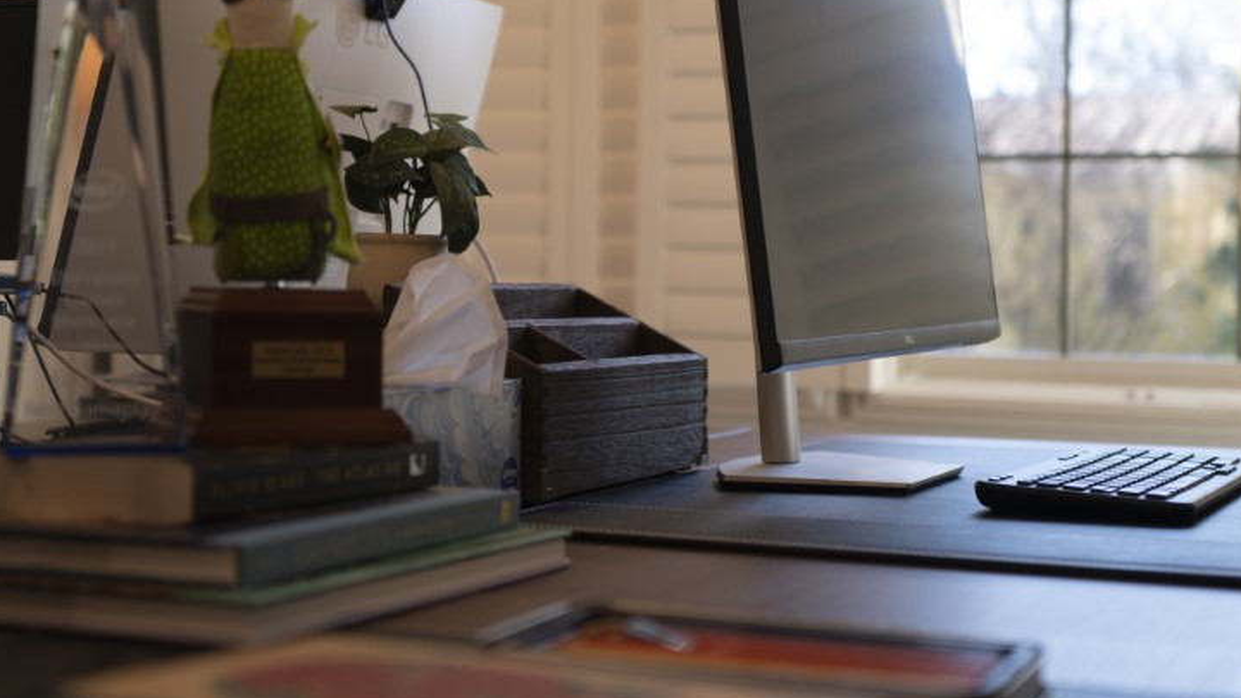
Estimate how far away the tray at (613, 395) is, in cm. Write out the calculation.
Opposite edges: (561, 283), (561, 499)
Actual size ≈ 17.2 cm
Size in pixels = 499 - 283 = 216 px
Focal length ≈ 2170 px
Depth = focal length · actual size / size in pixels = 2170 · 17.2 / 216 = 172.8 cm
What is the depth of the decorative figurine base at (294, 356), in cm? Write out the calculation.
Opposite edges: (178, 365), (383, 365)
Actual size ≈ 10.7 cm
Size in pixels = 383 - 178 = 205 px
Depth = focal length · actual size / size in pixels = 2170 · 10.7 / 205 = 113.3 cm
